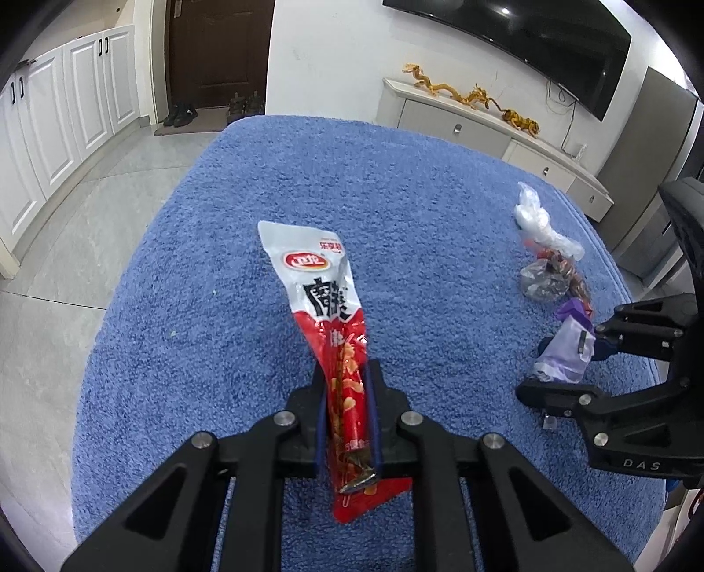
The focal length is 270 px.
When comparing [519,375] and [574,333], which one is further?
[519,375]

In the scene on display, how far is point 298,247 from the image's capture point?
13.0 centimetres

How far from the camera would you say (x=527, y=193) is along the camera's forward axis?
0.746ft

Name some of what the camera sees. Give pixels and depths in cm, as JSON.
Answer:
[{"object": "snack packet", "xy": [327, 317], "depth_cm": 11.2}]

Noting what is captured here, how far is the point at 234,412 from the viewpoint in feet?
0.366

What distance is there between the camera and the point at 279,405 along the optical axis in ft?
0.386

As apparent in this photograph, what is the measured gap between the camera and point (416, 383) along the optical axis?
135 millimetres

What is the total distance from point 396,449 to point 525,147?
1.538 meters

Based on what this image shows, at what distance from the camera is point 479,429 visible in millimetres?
123

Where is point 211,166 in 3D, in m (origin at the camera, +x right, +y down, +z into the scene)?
(-0.133, -0.126, 0.217)

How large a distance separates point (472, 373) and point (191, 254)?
192 millimetres

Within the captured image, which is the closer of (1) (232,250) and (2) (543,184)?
(1) (232,250)

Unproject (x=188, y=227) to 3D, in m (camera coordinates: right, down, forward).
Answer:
(-0.119, -0.051, 0.172)

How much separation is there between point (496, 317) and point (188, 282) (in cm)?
20.4

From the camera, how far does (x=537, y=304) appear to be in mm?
182

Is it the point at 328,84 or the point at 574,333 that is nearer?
the point at 574,333

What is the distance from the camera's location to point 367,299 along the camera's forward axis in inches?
6.27

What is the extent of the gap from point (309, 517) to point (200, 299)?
130 millimetres
